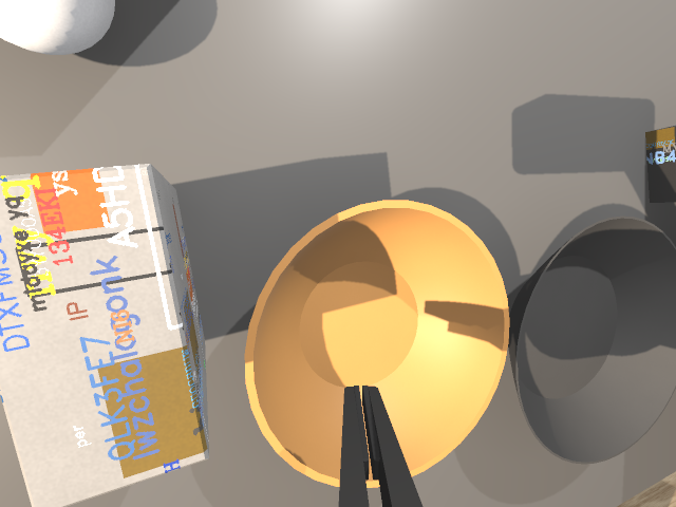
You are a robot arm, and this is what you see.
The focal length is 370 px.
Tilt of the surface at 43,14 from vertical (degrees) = 38
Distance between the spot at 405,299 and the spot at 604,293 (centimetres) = 14
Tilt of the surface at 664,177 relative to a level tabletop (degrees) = 90
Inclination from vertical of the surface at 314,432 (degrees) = 34
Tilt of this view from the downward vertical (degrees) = 21
